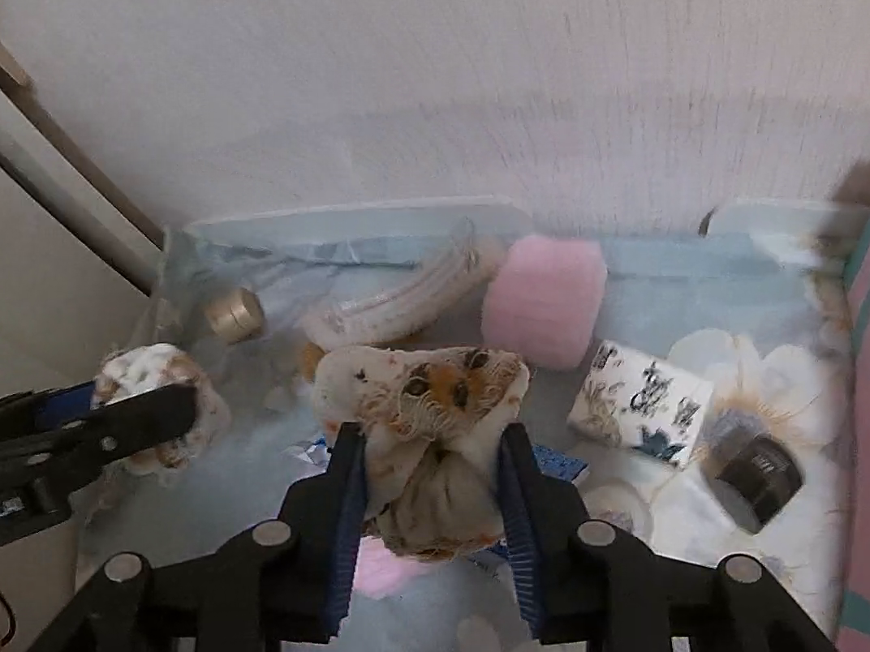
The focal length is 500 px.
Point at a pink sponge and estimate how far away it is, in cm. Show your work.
Pixel: (548, 290)
Edges: (492, 281), (596, 312)
Apparent size = √((596 - 492)² + (312 - 281)²) = 109 px
Actual size ≈ 5.1 cm
Depth = focal length · actual size / apparent size = 500 · 5.1 / 109 = 23.4 cm
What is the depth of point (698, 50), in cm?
15.7
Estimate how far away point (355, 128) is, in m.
0.24
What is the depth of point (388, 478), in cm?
11.1
